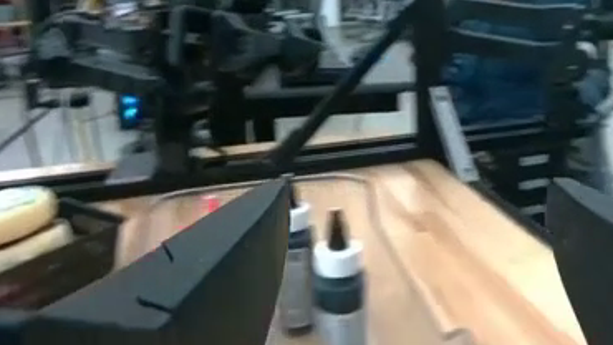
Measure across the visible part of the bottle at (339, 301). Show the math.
Physical size ≈ 3.0 cm
Opposite edges: (316, 303), (364, 300)
Size in the image = √((364 - 316)² + (303 - 300)²) = 48 px
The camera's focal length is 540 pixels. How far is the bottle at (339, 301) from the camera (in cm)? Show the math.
Depth = focal length · physical size / size in the image = 540 · 3.0 / 48 = 33.8 cm
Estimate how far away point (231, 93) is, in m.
1.030
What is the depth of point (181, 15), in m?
0.528
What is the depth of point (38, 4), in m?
1.027
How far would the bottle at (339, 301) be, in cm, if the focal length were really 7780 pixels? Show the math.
Depth = focal length · physical size / size in the image = 7780 · 3.0 / 48 = 486.2 cm
